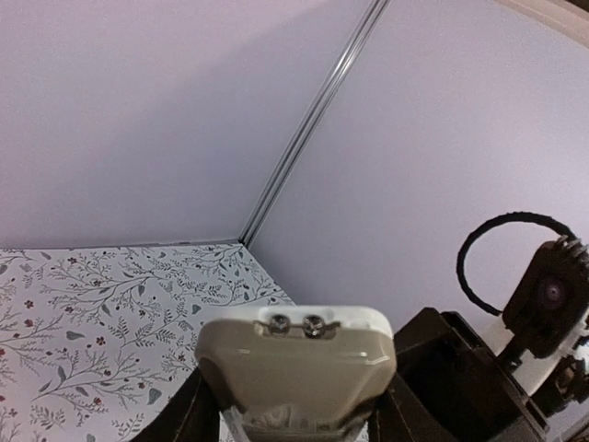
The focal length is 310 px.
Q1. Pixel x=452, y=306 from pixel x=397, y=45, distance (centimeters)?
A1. 64.0 cm

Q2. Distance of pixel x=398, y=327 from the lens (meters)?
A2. 0.685 m

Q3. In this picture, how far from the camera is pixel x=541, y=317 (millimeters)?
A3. 104 mm

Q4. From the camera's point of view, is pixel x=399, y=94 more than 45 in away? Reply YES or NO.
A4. NO

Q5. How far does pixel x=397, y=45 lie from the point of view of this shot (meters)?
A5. 0.686 m

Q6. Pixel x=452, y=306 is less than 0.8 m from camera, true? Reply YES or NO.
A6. YES

